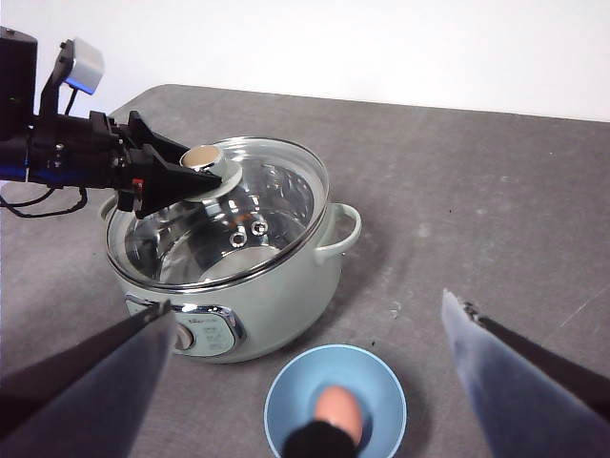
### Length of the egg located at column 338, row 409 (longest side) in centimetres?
4.3 cm or so.

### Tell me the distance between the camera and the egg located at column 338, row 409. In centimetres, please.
It's about 37.6 cm away.

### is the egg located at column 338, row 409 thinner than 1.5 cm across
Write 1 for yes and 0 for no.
0

